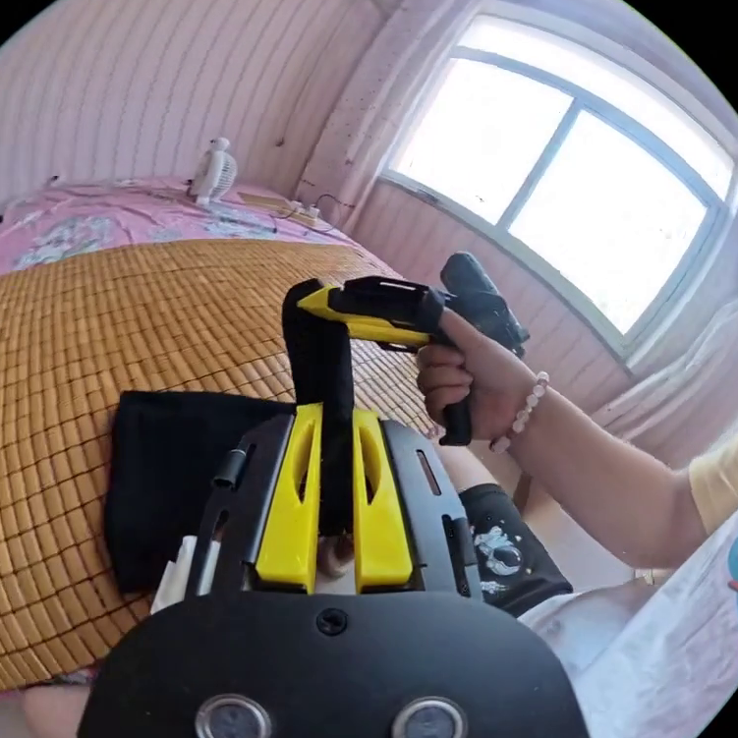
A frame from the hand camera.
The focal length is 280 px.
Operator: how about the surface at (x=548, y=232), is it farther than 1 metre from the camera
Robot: yep
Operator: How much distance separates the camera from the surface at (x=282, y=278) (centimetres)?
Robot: ~70.9 centimetres
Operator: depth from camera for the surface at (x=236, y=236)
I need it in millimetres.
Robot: ~803 millimetres
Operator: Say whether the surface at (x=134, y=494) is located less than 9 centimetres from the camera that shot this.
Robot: nope
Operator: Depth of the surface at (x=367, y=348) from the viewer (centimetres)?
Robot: ~63.1 centimetres
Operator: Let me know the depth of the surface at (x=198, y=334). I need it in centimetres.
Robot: ~42.9 centimetres
